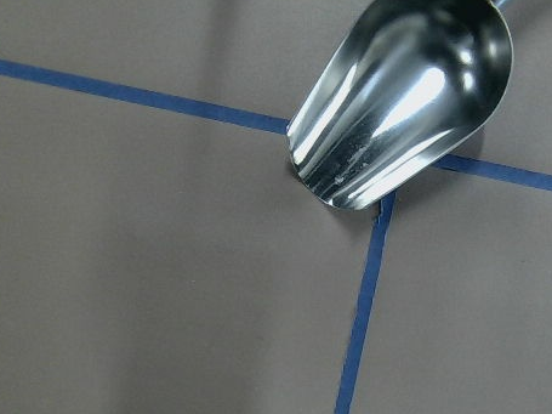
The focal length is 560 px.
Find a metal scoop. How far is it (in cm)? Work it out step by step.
Position in the image: (404, 86)
Opposite edges: (340, 43), (470, 135)
Apparent size = √((470 - 340)² + (135 - 43)²) = 159 px
Physical size ≈ 9.5 cm
Depth = focal length · physical size / apparent size = 560 · 9.5 / 159 = 33.5 cm
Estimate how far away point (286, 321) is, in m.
0.368
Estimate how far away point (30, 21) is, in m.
0.367
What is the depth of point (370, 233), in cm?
36.8
